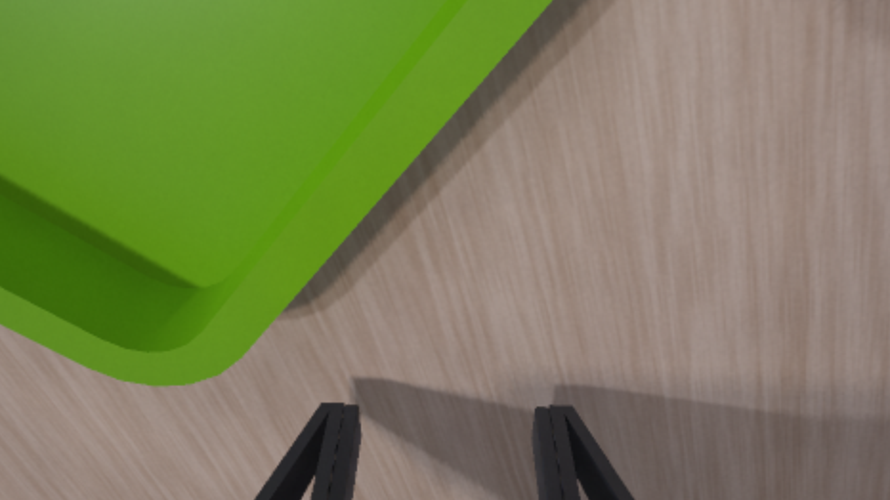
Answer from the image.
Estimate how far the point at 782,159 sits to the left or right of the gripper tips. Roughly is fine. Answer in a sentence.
Compared with the fingertips, the point at 782,159 sits off to the side by 0.04 m to the right.
